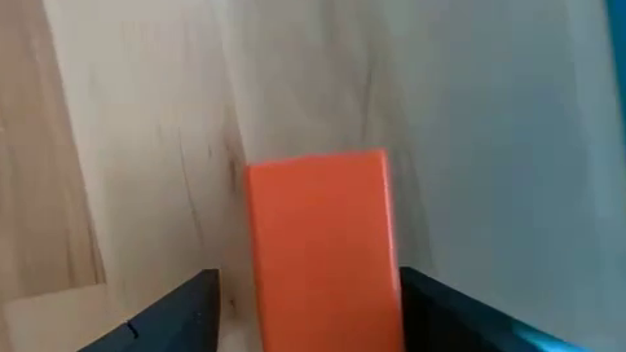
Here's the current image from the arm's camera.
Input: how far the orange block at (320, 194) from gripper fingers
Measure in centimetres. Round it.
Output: 3 centimeters
